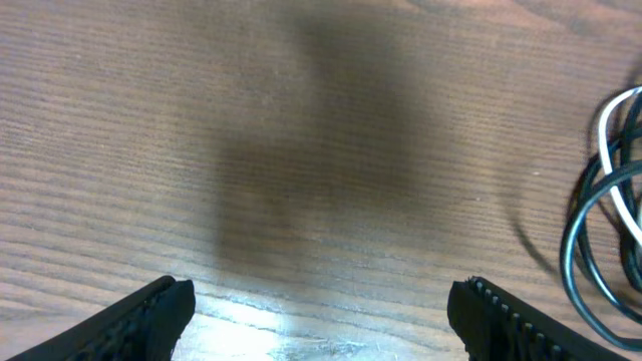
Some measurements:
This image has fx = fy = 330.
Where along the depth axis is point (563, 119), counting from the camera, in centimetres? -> 18.1
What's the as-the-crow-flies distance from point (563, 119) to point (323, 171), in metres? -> 0.138
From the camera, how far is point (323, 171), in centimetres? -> 17.1
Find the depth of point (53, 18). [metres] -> 0.169
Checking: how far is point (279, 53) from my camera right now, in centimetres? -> 17.5
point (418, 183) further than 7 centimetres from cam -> Yes
